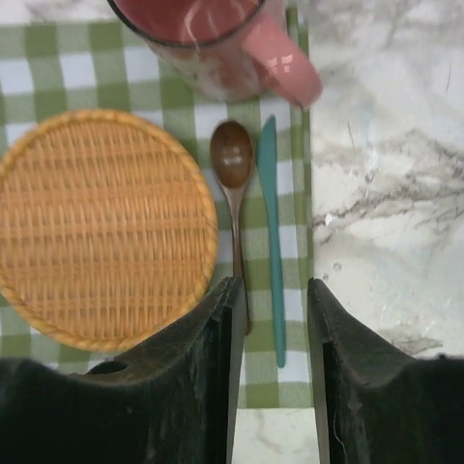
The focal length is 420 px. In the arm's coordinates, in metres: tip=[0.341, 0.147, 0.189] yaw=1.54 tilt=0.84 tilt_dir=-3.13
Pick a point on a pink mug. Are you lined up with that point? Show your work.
Pink mug: at (222, 41)
Going straight down, the gripper lands at: (295, 252)
Offset right in the image: about -0.028 m
Offset up in the image: about 0.109 m
Image right, in the arm's axes = (cos(yaw), sin(yaw)) = (cos(1.54), sin(1.54)) = (0.031, 1.000)
Image up, in the arm's axes = (-sin(yaw), cos(yaw)) = (-1.000, 0.031)
Move = offset right * image right + offset up * image up = -0.028 * (0.031, 1.000) + 0.109 * (-1.000, 0.031) = (-0.110, -0.025) m
Goal = tip + move = (0.341, 0.147) + (-0.110, -0.025) = (0.231, 0.122) m
Length of the move = sqrt((-0.110)^2 + (-0.025)^2) = 0.113 m
Lined up (within 0.02 m)? 0.113 >= 0.02, so no
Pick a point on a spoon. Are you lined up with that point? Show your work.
Spoon: at (231, 144)
Going straight down, the gripper lands at: (295, 252)
Offset right in the image: about -0.045 m
Offset up in the image: about 0.079 m
Image right, in the arm's axes = (cos(yaw), sin(yaw)) = (cos(1.54), sin(1.54)) = (0.031, 1.000)
Image up, in the arm's axes = (-sin(yaw), cos(yaw)) = (-1.000, 0.031)
Move = offset right * image right + offset up * image up = -0.045 * (0.031, 1.000) + 0.079 * (-1.000, 0.031) = (-0.080, -0.043) m
Goal = tip + move = (0.341, 0.147) + (-0.080, -0.043) = (0.261, 0.104) m
Length of the move = sqrt((-0.080)^2 + (-0.043)^2) = 0.091 m
Lined up (within 0.02 m)? 0.091 >= 0.02, so no
